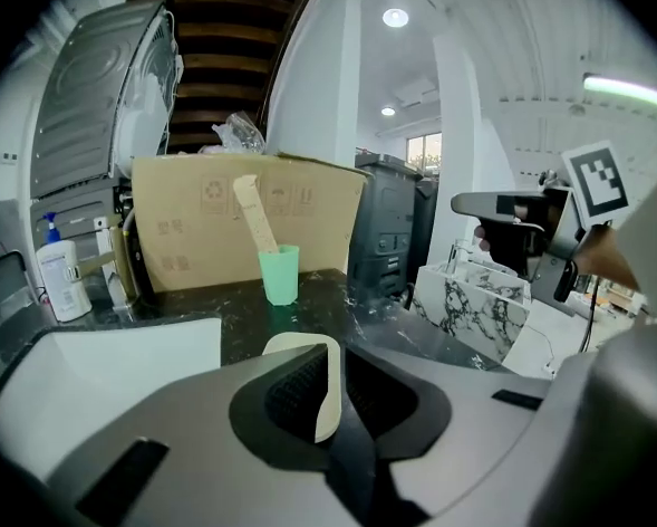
### Under 170 centimeters from the camera, the spot at pixel (287,132)?
yes

### The spot at pixel (332,241) — depth?
44.3 centimeters

### From this vantage point, how far off is the green cup? Answer "missing" if you can't see it.
26.1 centimeters

